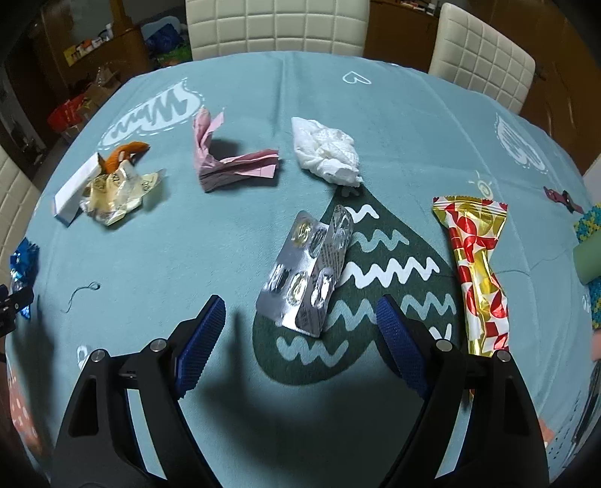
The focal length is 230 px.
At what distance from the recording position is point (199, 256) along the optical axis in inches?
5.79

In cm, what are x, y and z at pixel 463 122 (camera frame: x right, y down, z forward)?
(23.8, -17.2, 24.1)

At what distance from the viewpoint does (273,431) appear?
0.100 metres

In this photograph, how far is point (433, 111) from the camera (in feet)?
0.798

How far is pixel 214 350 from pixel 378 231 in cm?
13.4

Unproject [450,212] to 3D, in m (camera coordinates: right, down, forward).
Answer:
(0.117, -0.022, 0.152)

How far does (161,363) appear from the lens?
0.061 metres

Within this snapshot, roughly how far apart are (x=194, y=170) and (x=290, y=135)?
94 mm

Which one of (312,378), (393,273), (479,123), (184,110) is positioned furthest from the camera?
(479,123)

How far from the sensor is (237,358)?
0.120 m

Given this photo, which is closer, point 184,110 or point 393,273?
point 393,273

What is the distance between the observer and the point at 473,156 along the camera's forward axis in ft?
0.680

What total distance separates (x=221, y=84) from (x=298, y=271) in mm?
283

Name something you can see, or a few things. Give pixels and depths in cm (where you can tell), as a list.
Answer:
- silver blister pack (308, 273)
- cream wrapper (120, 195): 14.8 cm
- red-and-gold wrapper (477, 262): 13.6 cm

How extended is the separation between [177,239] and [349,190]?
135mm

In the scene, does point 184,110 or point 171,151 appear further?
point 184,110

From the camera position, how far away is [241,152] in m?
0.190

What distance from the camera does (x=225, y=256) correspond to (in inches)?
5.82
